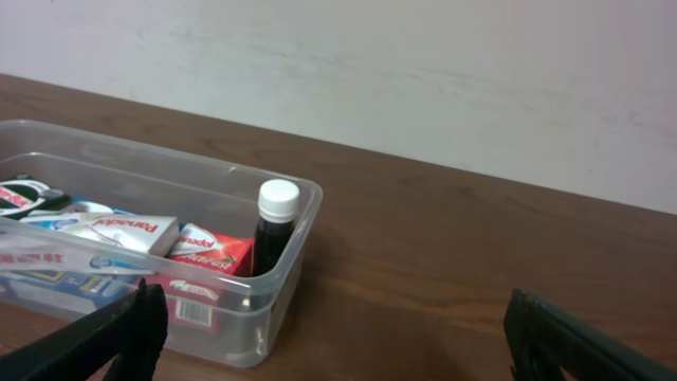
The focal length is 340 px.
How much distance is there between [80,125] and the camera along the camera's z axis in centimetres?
58.1

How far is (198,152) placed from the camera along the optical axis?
542 mm

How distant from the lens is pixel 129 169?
0.339 metres

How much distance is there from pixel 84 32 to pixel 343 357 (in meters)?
0.749

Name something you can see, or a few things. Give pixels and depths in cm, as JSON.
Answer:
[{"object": "bottle", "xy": [273, 224], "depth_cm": 25.4}, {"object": "pale wall", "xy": [423, 74], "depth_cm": 55.1}]

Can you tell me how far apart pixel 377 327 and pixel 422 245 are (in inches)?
5.50

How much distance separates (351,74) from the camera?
575mm

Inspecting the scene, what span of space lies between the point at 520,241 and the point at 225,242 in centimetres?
36.0

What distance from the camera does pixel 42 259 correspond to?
0.237 meters

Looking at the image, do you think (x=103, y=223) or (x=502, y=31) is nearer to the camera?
(x=103, y=223)

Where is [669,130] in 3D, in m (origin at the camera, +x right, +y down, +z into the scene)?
(0.502, -0.088, 0.512)

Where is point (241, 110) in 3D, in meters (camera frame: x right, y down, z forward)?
(-0.178, -0.149, 0.651)

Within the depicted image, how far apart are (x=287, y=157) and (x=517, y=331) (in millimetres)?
501

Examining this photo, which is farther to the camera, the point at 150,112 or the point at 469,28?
the point at 150,112

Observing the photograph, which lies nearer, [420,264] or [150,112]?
[420,264]

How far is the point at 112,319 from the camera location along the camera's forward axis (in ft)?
0.240

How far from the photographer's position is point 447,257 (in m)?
0.394

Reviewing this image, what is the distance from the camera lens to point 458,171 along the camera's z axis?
599 millimetres
